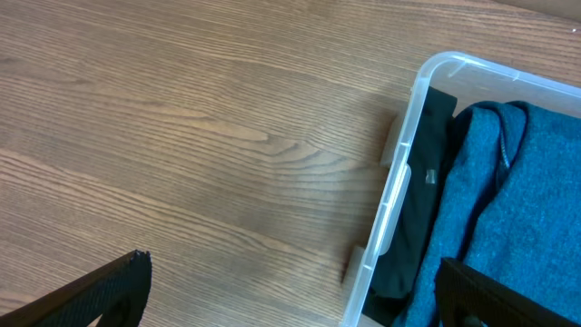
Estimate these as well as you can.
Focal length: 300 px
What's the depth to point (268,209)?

about 371 millimetres

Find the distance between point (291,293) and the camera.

about 360 millimetres

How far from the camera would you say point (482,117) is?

about 236 millimetres

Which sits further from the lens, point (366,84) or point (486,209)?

point (366,84)

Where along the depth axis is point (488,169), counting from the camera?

about 236 millimetres

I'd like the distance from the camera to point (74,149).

about 388 millimetres

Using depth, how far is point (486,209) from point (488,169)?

about 32 millimetres

